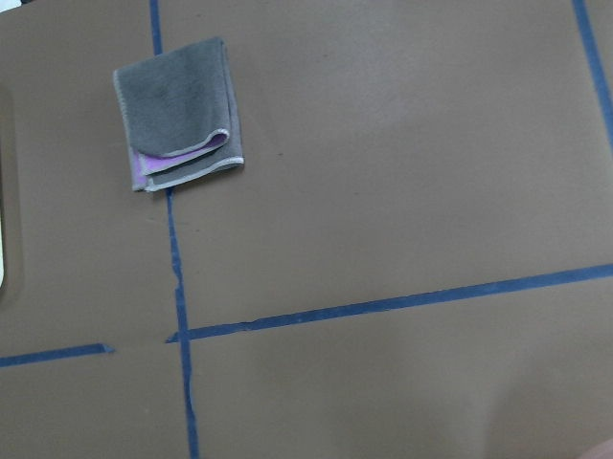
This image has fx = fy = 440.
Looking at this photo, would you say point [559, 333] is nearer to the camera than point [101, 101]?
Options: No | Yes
Yes
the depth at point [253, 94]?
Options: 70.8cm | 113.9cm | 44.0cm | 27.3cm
44.0cm
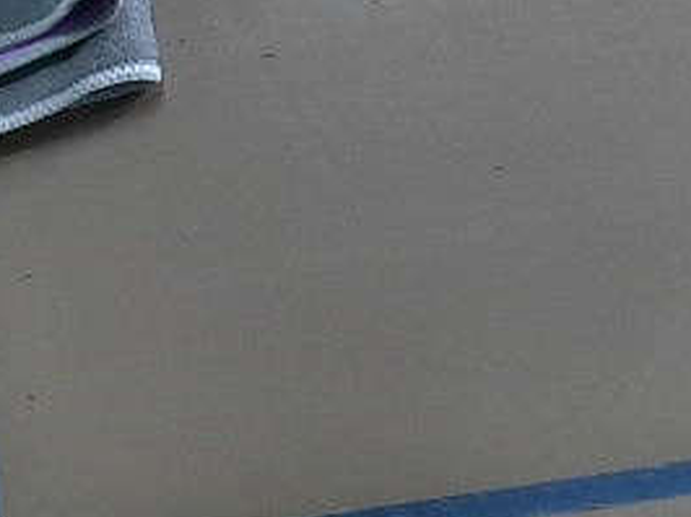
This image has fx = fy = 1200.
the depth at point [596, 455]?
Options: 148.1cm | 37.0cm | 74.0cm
37.0cm
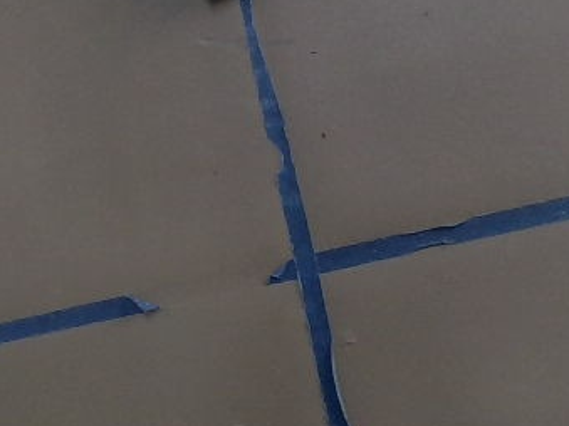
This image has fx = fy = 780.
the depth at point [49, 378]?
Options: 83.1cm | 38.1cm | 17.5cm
38.1cm
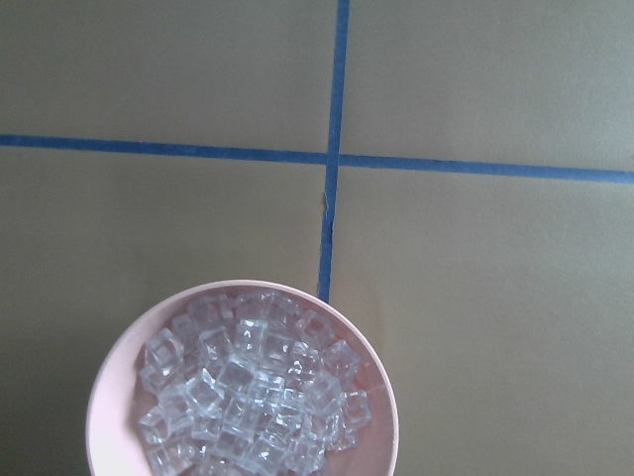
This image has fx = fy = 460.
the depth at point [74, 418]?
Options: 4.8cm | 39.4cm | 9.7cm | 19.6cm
39.4cm
